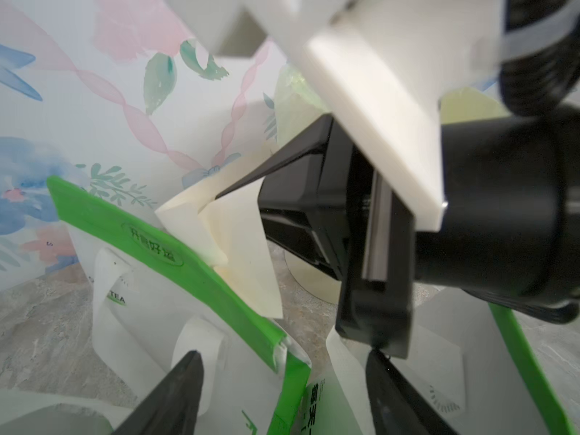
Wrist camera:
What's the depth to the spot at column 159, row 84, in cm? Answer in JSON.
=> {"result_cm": 38.8}
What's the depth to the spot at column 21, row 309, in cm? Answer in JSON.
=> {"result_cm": 36.7}
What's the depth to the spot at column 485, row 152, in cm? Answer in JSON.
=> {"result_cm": 7.5}
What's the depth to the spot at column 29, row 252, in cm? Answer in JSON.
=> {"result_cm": 39.2}
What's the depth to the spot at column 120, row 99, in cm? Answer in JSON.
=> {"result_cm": 36.6}
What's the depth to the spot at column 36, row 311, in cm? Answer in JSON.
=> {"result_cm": 36.7}
